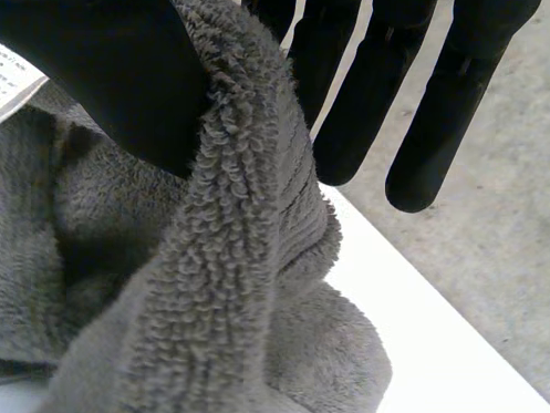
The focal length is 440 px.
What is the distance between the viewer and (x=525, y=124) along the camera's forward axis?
0.526 metres

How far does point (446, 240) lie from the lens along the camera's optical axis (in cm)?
57.6

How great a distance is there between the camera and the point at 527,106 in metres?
0.524

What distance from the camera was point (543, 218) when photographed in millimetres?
521

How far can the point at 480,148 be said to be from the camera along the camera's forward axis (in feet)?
1.808

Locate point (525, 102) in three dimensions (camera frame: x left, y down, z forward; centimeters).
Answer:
(-30.5, -12.7, 52.4)

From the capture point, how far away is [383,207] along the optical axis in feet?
2.020

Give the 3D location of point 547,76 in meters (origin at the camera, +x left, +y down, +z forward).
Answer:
(-0.324, -0.154, 0.511)

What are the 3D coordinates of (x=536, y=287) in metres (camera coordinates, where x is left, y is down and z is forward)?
(-0.317, 0.098, 0.528)

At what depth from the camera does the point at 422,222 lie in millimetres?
590

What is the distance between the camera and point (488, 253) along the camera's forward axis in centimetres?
55.1

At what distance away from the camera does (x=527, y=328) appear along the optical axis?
53.6 centimetres
